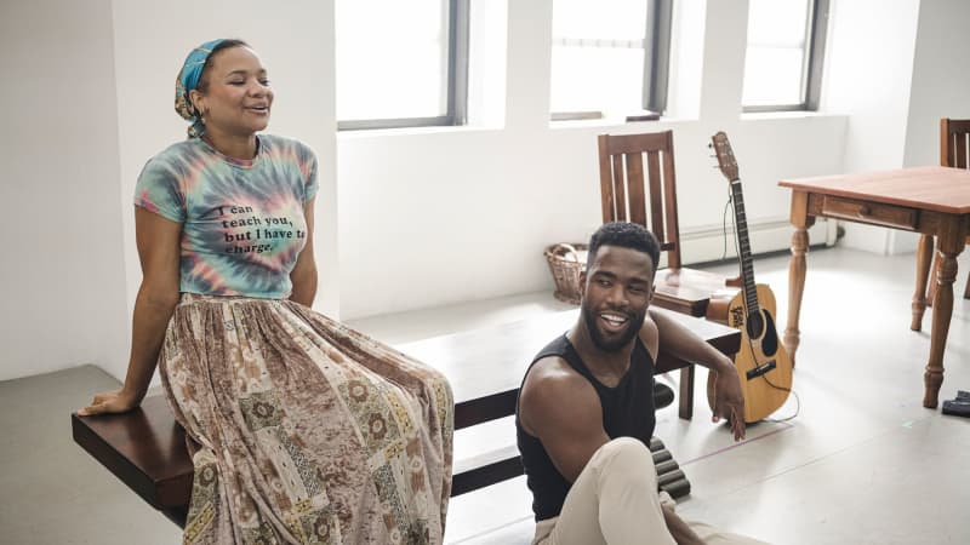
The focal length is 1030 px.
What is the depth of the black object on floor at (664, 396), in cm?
317.2
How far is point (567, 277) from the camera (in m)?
5.199
